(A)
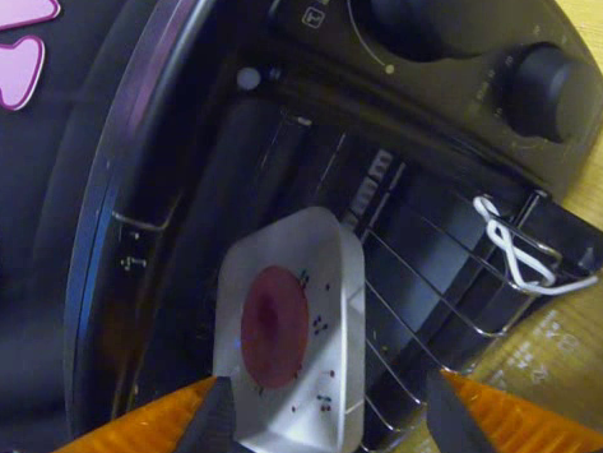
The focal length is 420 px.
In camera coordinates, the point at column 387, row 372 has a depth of 0.210 m.
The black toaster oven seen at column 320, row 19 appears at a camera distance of 0.079 m.
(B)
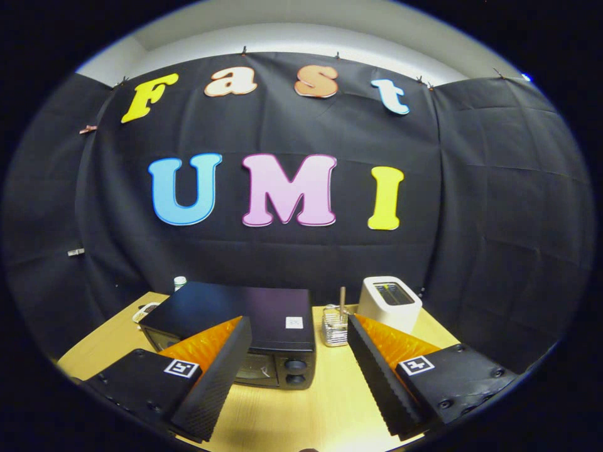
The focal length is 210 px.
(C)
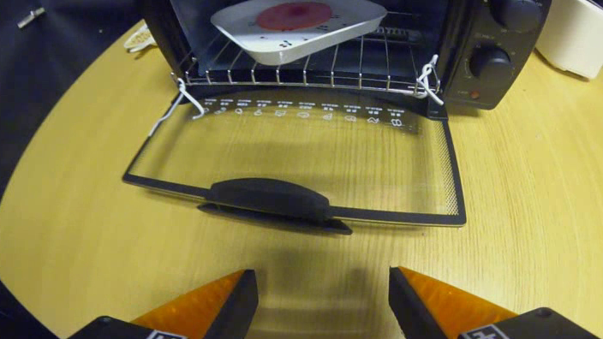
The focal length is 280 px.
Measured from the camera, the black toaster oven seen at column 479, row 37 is 0.156 m away.
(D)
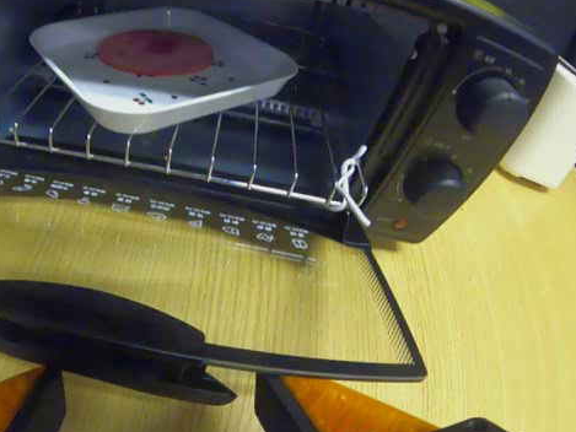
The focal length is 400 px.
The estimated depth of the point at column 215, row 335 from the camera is 0.207 m.
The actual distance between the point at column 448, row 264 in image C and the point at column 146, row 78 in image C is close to 0.452 m.
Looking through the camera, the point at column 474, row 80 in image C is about 0.195 m away.
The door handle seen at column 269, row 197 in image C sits 0.177 m from the camera.
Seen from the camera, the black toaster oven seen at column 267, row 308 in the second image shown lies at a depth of 0.365 m.
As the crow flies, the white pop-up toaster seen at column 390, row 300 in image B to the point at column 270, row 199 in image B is 0.567 m.
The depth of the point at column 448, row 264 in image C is 0.176 m.
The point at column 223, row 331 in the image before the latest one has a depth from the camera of 0.089 m.
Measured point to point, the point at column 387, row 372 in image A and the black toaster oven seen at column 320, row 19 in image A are 0.197 m apart.
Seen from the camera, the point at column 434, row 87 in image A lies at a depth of 0.102 m.
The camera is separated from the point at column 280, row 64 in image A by 0.082 m.
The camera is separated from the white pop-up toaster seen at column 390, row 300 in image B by 0.452 m.
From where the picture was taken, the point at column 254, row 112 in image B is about 0.712 m away.
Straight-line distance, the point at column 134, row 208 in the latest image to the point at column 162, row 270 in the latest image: 0.057 m.
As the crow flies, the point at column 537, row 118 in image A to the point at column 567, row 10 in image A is 0.169 m.
